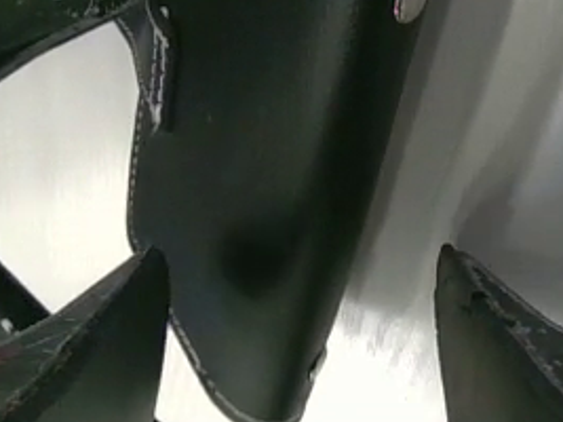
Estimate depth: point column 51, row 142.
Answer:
Roughly 245 millimetres
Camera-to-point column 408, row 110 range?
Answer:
Roughly 146 millimetres
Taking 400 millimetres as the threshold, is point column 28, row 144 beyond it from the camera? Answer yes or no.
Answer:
No
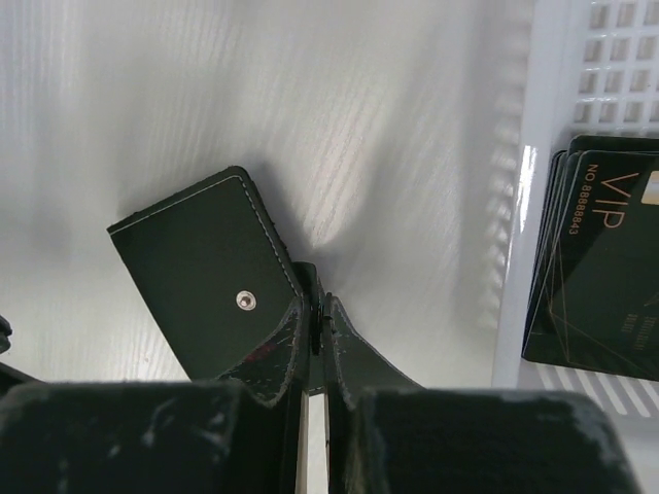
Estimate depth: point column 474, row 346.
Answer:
Roughly 174 millimetres
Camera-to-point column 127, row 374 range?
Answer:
Roughly 223 millimetres
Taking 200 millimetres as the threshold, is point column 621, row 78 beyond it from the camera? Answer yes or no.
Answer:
No
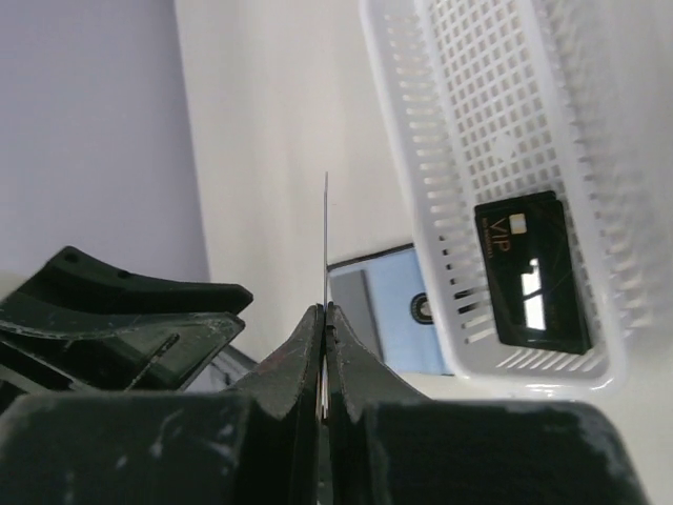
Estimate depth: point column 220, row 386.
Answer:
Roughly 796 millimetres
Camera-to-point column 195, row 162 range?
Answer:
Roughly 757 millimetres
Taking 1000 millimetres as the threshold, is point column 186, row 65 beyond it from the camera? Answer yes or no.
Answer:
No
